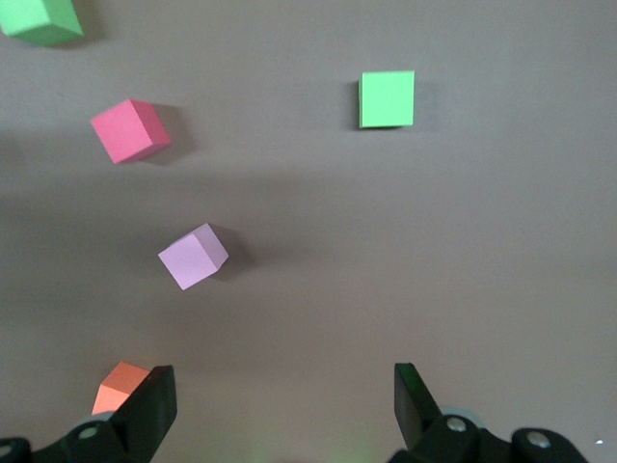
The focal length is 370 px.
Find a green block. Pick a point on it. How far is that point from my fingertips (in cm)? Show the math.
Where the fingertips would meet: pixel (286, 368), depth ≈ 16.4 cm
Green block: pixel (387, 92), depth ≈ 42.9 cm
Ahead = object depth - fingertip depth = 42.9 - 16.4 = 26.5 cm
Right of the fingertips ≈ 9.9 cm
Down from the fingertips ≈ -22.2 cm
Distance = √(ahead² + right² + down²) = √(26.5² + 9.9² + (-22.2)²) = 36.0 cm
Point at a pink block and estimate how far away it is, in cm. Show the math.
Location: (131, 132)
Edge pixels: (103, 145), (158, 116)
Apparent size = √((158 - 103)² + (145 - 116)²) = 62 px
Real size ≈ 8.0 cm
Depth = focal length · real size / apparent size = 370 · 8.0 / 62 = 47.7 cm
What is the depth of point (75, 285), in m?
0.59
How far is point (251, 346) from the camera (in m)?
0.60
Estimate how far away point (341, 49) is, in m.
0.48
